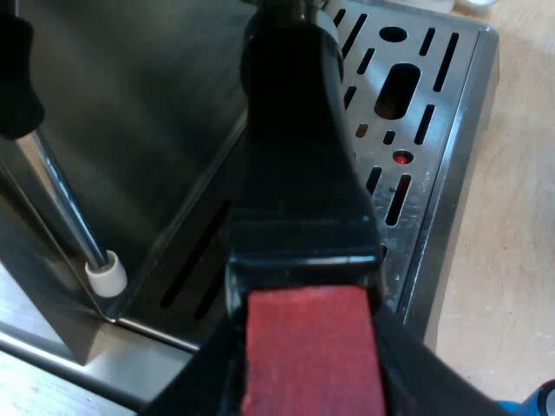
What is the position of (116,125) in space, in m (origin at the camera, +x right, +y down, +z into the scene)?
(-0.061, -0.035, 0.193)

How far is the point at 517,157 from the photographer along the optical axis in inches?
14.40

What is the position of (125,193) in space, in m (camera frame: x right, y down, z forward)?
(-0.063, -0.011, 0.210)

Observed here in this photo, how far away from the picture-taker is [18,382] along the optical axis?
8.30 inches

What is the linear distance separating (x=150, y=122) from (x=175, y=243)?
2.41 inches

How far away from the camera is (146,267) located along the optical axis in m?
0.238

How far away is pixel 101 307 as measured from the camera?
0.216 m

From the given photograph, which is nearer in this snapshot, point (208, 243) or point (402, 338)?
point (402, 338)

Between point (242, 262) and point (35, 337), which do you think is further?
point (35, 337)

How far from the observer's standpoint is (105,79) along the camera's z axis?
0.180 meters

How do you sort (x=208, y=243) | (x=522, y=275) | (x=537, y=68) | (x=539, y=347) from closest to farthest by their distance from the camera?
1. (x=208, y=243)
2. (x=539, y=347)
3. (x=522, y=275)
4. (x=537, y=68)

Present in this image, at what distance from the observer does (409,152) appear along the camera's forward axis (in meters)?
0.287

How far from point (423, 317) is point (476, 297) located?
0.264ft

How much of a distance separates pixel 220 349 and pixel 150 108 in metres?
0.153

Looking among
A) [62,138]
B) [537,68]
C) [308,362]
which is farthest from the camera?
[537,68]

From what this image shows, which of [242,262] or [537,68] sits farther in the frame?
[537,68]

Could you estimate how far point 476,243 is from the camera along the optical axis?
0.319 meters

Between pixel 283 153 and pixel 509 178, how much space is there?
0.293 meters

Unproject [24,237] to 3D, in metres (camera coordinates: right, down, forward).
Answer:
(-0.083, 0.005, 0.169)

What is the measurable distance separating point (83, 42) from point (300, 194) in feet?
0.358

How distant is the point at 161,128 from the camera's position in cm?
22.4

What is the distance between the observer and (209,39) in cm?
24.2

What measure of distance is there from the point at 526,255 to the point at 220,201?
0.185 metres
